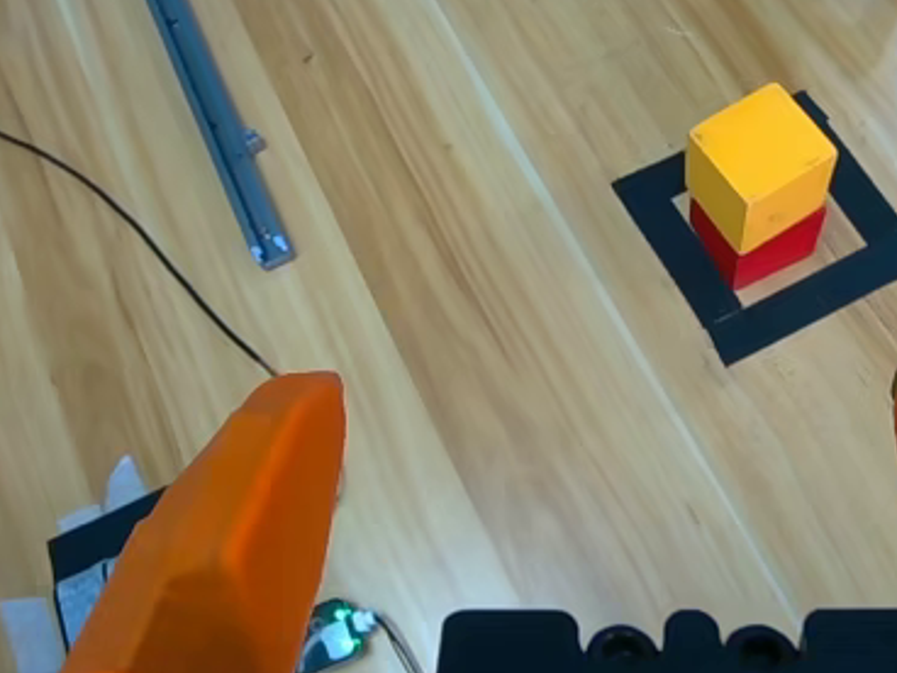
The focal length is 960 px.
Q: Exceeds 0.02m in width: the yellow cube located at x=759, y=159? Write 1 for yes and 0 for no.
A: 1
